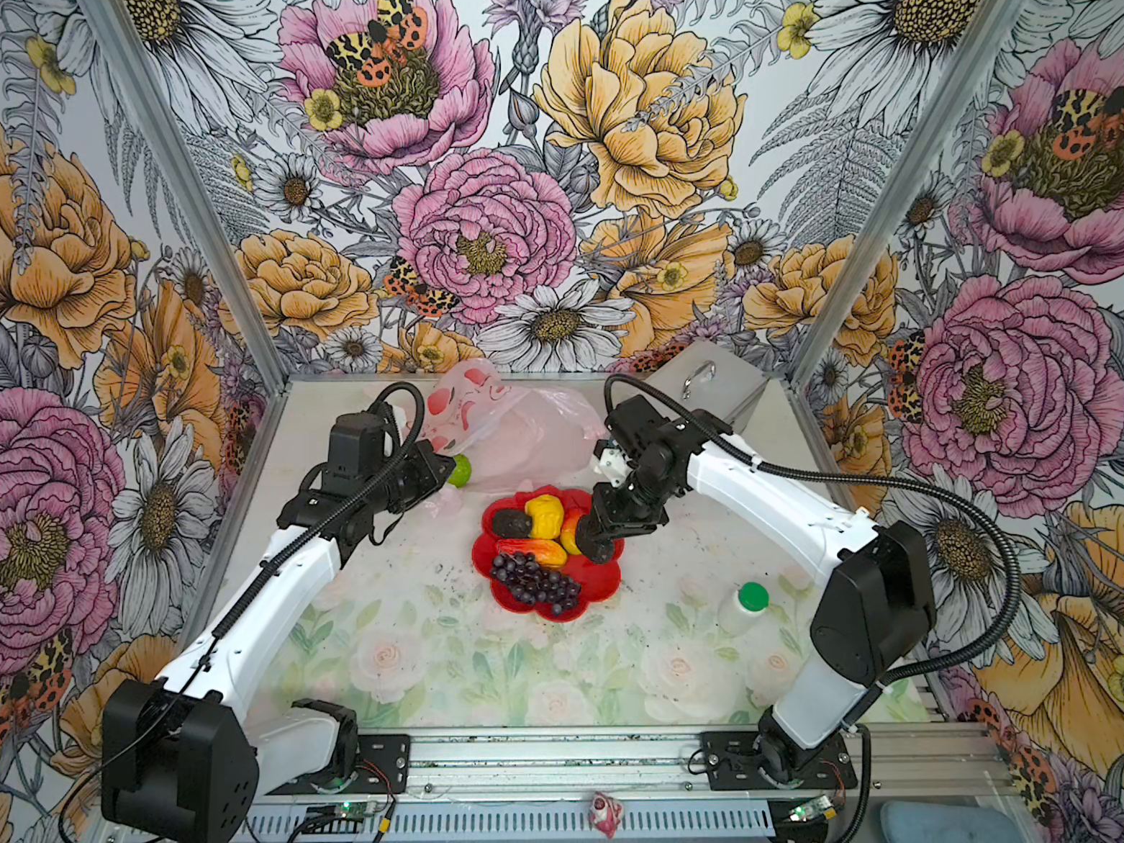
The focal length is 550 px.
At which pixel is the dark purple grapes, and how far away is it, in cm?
(528, 580), 87.6 cm
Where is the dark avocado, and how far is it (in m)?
(510, 524), 0.909 m
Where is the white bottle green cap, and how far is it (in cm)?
(744, 607), 80.4 cm
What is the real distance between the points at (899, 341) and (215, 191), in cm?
123.4
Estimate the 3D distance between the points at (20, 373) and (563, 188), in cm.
81.8
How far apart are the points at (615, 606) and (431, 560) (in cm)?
32.3
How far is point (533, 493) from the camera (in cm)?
95.9
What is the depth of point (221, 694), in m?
0.414
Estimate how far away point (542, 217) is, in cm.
99.8
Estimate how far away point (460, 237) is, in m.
1.029
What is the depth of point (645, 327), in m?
1.190
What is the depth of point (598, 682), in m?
0.827
